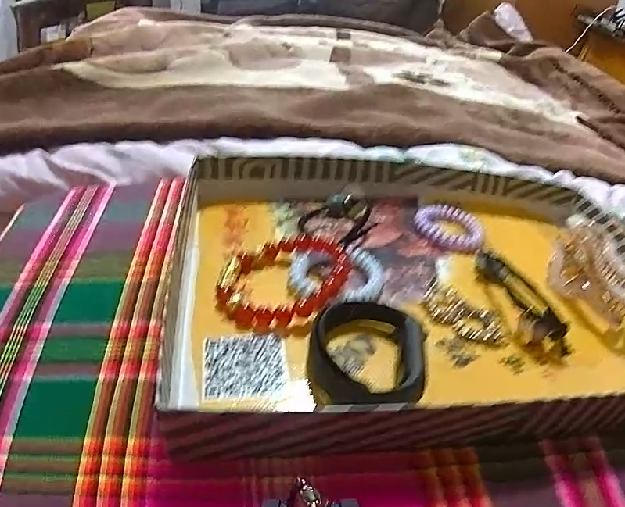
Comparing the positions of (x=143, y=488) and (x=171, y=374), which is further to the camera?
(x=171, y=374)

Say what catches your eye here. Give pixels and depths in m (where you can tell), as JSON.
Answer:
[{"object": "purple coil hair tie", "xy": [447, 225]}, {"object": "black band", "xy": [369, 358]}, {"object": "red bead bracelet", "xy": [279, 287]}, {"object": "pale blue coil hair tie", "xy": [369, 276]}, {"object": "plaid tablecloth", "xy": [21, 451], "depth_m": 0.167}, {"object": "QR code card", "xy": [244, 365], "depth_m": 0.218}]

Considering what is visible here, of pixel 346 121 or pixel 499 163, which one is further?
pixel 346 121

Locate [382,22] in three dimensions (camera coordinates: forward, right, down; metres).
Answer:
(2.125, 0.320, -1.145)

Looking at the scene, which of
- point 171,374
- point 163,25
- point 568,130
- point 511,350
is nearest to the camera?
point 171,374

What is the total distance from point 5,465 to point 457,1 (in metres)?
2.74

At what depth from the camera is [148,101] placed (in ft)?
2.24

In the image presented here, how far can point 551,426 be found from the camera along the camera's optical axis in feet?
0.63

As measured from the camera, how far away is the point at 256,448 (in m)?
0.17

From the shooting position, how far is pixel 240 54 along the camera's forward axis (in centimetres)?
95.0

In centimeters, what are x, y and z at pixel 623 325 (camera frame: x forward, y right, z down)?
(28.2, 21.5, 3.6)

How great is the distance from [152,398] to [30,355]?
0.08 m

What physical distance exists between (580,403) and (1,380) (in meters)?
0.28

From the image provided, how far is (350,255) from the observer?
0.29m

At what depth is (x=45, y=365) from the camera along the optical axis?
0.21 m

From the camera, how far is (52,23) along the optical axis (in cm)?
201.6

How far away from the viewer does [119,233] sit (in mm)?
313

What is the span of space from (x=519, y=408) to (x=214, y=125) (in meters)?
0.53
